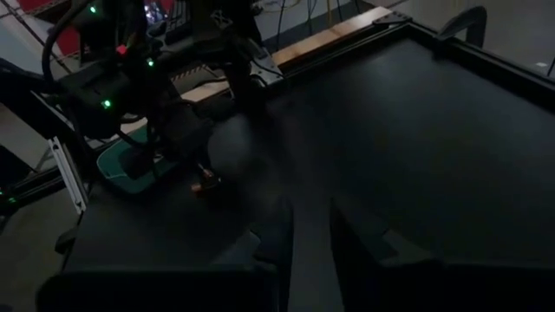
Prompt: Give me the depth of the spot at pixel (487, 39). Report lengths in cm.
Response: 181.9

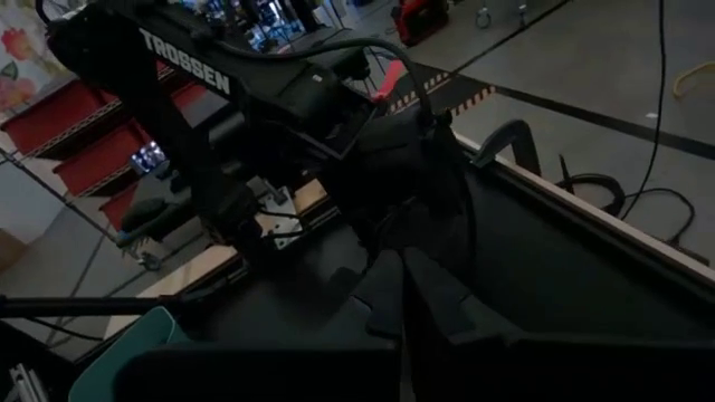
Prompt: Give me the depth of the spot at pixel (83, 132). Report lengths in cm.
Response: 216.6

